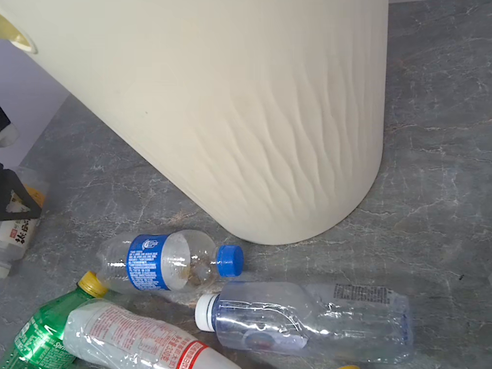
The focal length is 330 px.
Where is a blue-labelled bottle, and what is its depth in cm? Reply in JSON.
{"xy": [178, 261], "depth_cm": 32.2}
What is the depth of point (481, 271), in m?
0.274
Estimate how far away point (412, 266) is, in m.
0.294
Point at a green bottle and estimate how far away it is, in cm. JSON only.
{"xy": [35, 362], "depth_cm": 33.1}
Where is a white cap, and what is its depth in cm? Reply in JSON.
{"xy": [204, 306], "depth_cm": 29.9}
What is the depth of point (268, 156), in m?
0.221
